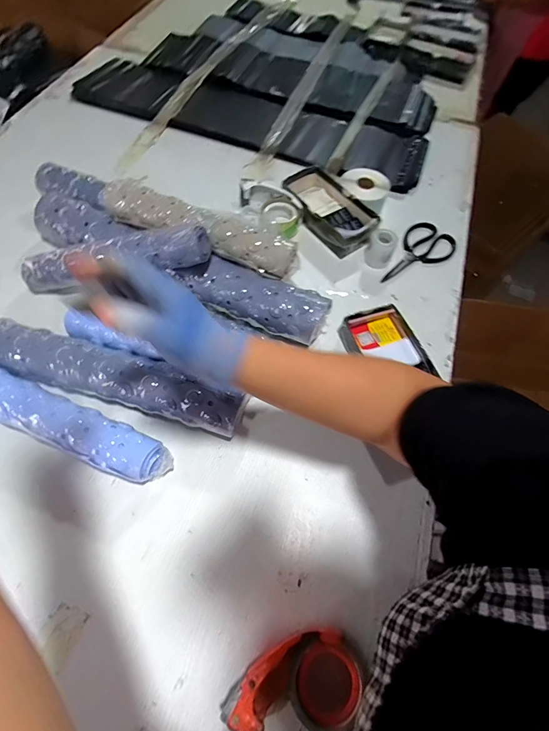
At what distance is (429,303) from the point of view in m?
0.732

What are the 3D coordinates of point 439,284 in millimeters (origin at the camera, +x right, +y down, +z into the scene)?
(341, -167, 752)

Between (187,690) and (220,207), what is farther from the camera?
(220,207)

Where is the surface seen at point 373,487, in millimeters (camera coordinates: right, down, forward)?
(153, 188, 563)

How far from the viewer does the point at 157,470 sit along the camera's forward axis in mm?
535

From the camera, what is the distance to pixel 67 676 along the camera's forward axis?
438 mm

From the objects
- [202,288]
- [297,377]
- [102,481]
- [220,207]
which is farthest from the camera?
[220,207]

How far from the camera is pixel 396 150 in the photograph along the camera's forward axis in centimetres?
91.1

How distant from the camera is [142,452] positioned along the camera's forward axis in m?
0.522

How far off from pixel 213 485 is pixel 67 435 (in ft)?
0.726

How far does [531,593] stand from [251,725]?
1.137 feet

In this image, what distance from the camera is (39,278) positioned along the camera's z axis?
0.648m

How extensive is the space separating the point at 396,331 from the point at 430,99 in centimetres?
79.8

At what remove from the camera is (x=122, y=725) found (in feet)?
1.374

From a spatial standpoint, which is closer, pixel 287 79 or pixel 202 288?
pixel 202 288

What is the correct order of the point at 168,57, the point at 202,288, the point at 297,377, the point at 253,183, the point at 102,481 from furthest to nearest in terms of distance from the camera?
the point at 168,57
the point at 253,183
the point at 202,288
the point at 102,481
the point at 297,377

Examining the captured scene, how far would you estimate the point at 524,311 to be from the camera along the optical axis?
1099 millimetres

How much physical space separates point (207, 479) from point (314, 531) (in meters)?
0.176

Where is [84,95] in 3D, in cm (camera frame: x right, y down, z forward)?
(-51.9, -73.7, 99.2)

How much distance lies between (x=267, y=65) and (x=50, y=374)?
109.3 centimetres

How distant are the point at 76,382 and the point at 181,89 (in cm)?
90.0

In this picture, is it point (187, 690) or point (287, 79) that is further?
point (287, 79)

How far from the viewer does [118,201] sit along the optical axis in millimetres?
640
